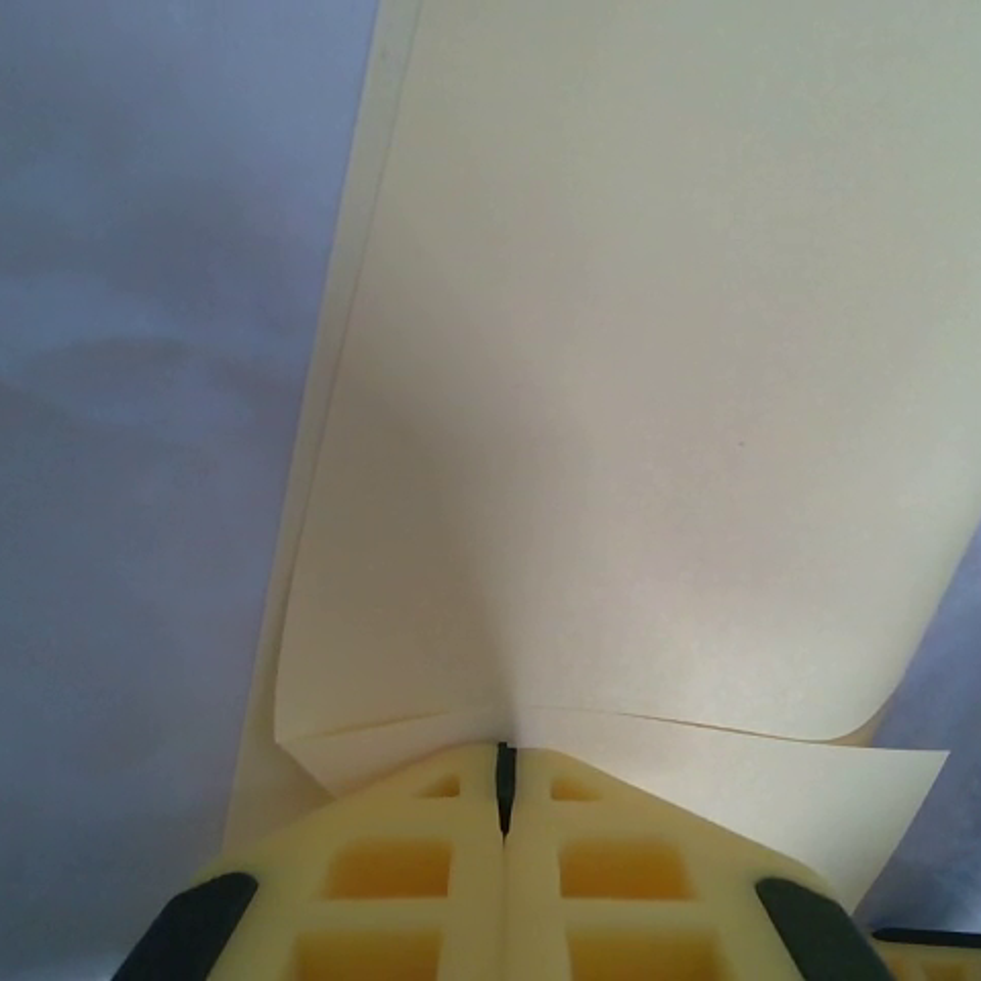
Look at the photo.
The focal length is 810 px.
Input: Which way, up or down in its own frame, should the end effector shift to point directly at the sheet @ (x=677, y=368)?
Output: up
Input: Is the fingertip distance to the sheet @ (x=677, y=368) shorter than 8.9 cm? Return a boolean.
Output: true
